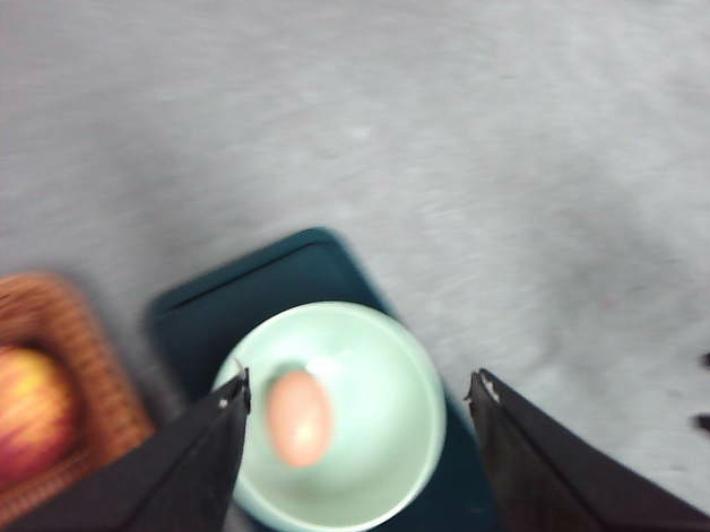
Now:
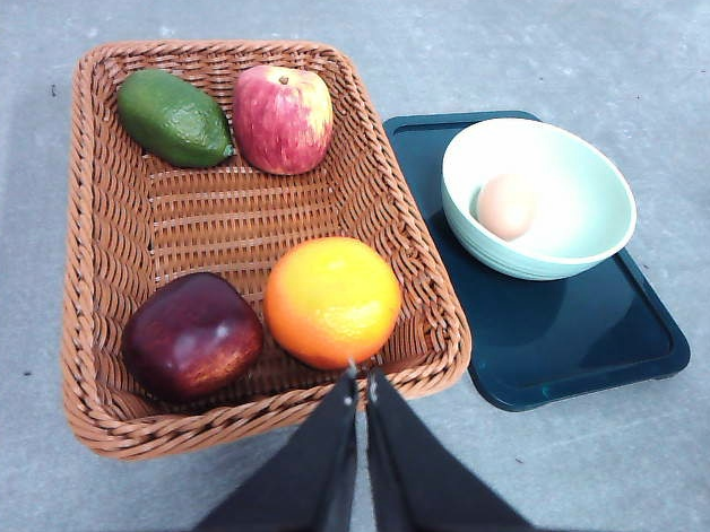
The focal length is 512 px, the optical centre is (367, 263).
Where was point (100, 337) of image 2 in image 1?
out of view
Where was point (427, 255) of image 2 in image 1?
out of view
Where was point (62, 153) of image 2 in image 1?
out of view
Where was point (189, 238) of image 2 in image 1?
out of view
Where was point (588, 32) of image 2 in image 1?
[379, 57]
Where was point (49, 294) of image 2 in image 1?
out of view
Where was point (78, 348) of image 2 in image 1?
out of view
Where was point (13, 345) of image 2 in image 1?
out of view
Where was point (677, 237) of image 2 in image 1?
[500, 343]
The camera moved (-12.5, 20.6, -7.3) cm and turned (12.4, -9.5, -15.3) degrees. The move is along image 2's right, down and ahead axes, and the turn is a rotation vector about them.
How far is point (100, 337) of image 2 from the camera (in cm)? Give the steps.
In image 1: out of view, so can't triangulate
Depth ≈ 25.0 cm
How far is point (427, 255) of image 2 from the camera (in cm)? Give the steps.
In image 1: out of view, so can't triangulate
Depth ≈ 30.1 cm
